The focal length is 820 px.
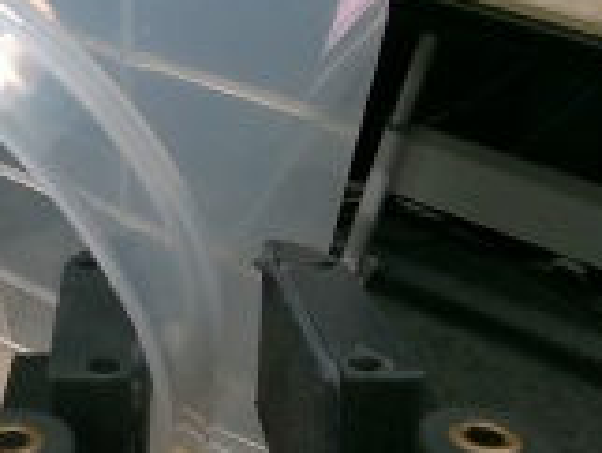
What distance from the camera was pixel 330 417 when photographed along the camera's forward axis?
0.254 ft

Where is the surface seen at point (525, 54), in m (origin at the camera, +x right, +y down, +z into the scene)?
(0.231, -0.183, 0.936)

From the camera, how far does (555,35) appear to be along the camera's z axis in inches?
36.22

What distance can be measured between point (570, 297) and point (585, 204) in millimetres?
478

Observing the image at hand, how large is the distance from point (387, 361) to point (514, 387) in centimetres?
163.2

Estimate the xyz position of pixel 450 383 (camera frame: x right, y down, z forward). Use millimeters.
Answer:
(270, 296, 1606)

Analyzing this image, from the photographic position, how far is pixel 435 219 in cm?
212.5

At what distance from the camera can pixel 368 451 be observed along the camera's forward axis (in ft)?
0.256

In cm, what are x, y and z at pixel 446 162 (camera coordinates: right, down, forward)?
(26.0, -11.7, 160.4)

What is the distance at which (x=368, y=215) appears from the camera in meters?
1.680

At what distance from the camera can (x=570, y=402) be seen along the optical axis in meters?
1.645

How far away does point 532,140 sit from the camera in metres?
1.786

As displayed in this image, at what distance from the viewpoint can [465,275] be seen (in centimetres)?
195.3

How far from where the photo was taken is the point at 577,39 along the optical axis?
0.919m
